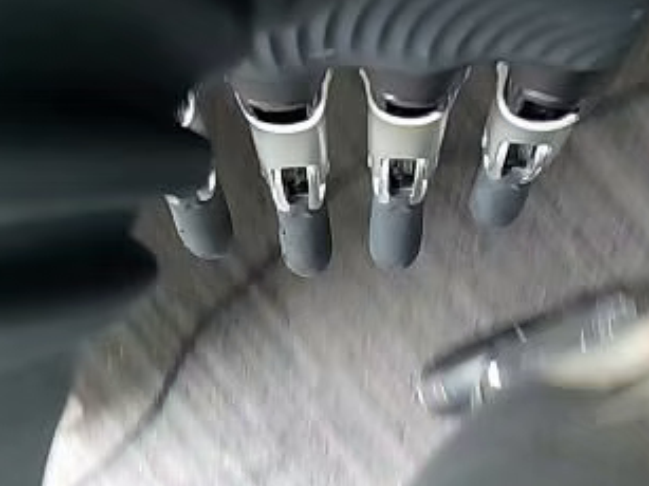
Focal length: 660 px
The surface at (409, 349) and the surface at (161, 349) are 262mm apart.
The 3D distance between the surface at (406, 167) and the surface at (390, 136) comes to 16mm.
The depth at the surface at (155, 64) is 66mm.
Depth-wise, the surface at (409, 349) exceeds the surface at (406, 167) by 429mm.
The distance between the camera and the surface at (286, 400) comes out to 655mm.
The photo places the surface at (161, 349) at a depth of 692mm.
